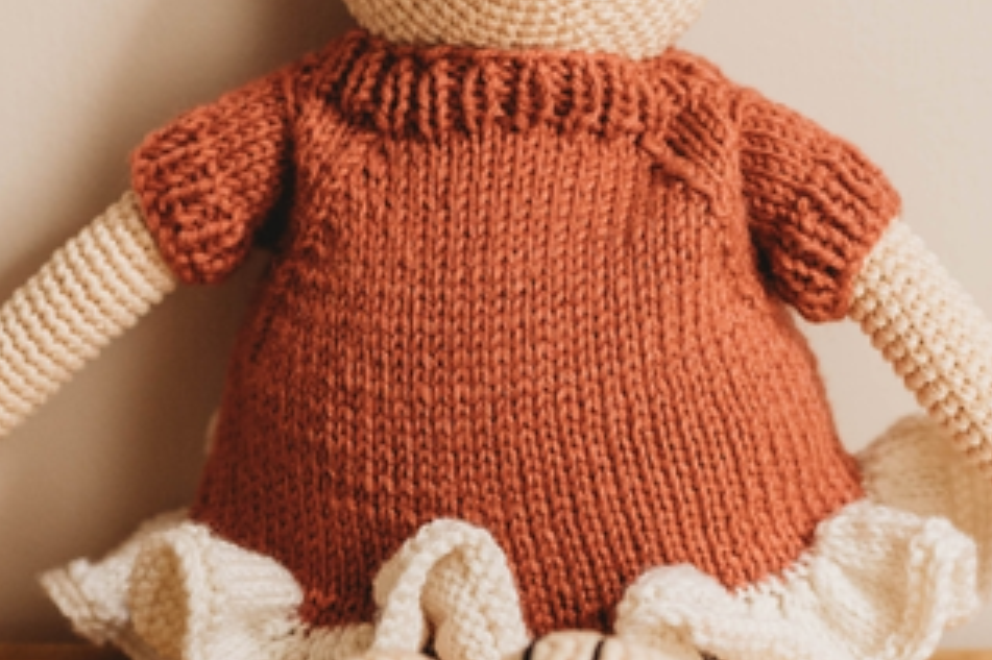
What's the length of the vector from the white ruffle trim seen at (477, 599) to the stuffed animal toy seen at (546, 264)?
Answer:
~7 cm
Given 80 cm, is the stuffed animal toy seen at (546, 264) nearer the camera than that? Reply YES or NO.
Answer:
YES
Range to the white ruffle trim seen at (477, 599)?
Answer:
~52 cm
Is the point at (783, 4) less than 100 cm away from where the picture was taken? Reply YES or NO.
Answer:
YES
From where this photo was taken, how far away is the point at (705, 355)?
Answer:
~54 cm
